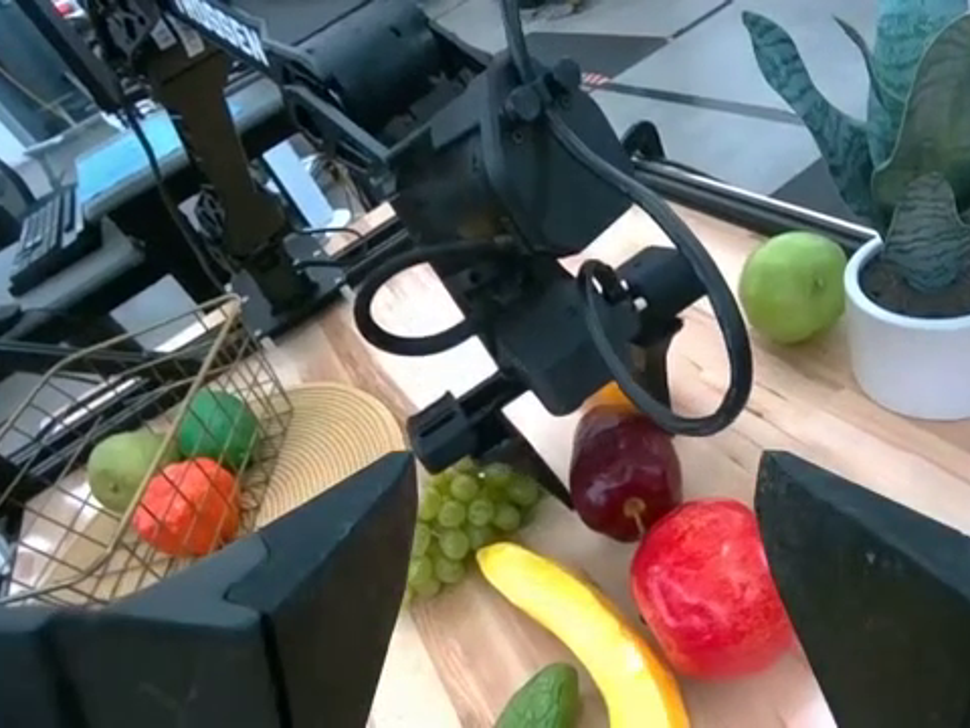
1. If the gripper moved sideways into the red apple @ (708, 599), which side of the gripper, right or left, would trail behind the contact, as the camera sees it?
Left.
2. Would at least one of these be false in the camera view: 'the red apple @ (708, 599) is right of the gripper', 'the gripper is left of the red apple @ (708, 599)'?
No.
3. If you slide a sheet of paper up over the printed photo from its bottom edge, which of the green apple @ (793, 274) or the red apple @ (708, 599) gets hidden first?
The red apple.
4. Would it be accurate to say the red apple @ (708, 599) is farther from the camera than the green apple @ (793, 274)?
No.
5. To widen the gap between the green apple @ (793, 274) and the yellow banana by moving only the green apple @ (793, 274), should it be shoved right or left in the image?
Right.
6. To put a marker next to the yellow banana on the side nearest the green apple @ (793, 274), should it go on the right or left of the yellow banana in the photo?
Right.
